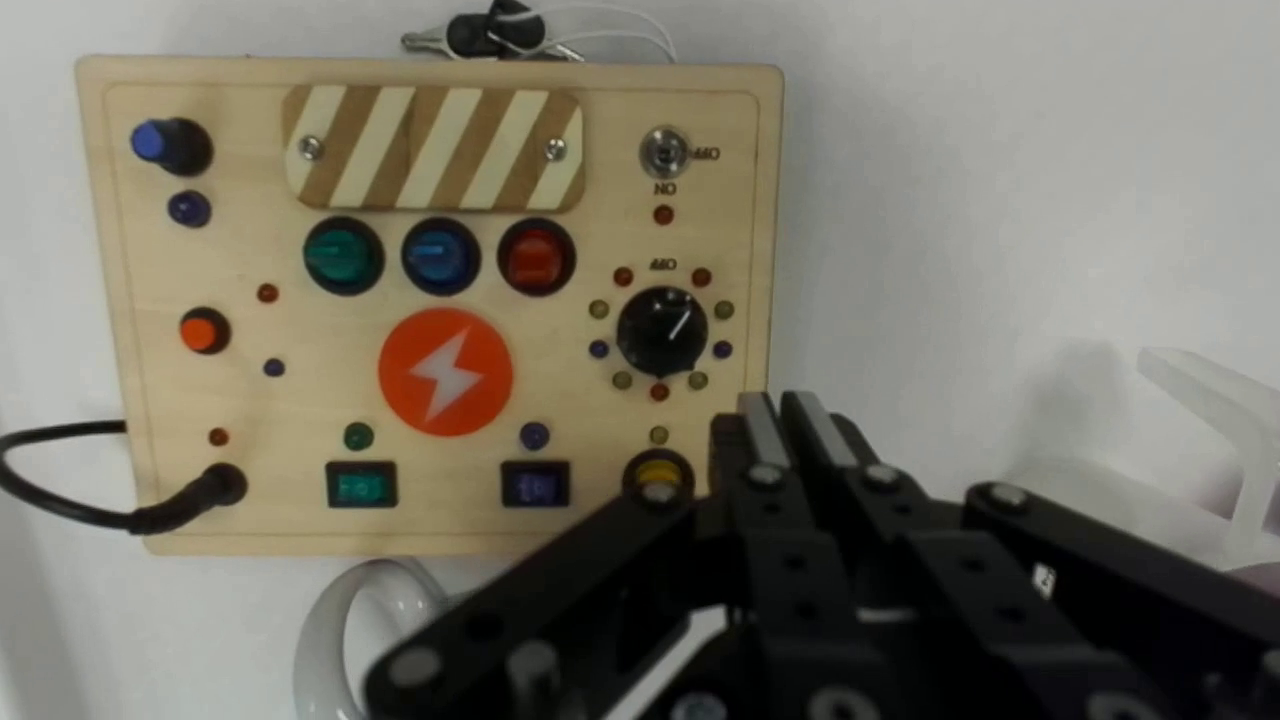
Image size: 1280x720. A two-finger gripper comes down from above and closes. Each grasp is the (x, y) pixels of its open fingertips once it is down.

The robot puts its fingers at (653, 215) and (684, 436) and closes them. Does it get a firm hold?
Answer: Yes

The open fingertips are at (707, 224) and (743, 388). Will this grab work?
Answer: No

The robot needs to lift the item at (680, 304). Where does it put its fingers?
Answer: [[583, 337], [745, 323]]

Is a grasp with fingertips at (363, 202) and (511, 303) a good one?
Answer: No

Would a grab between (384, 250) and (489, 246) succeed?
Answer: Yes

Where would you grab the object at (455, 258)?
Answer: [[395, 277], [485, 234]]

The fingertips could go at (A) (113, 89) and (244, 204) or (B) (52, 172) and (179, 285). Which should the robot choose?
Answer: A

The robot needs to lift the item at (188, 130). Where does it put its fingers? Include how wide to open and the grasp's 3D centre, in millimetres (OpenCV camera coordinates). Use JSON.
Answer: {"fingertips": [[124, 154], [235, 138]], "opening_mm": 32, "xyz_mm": [-129, -60, 206]}

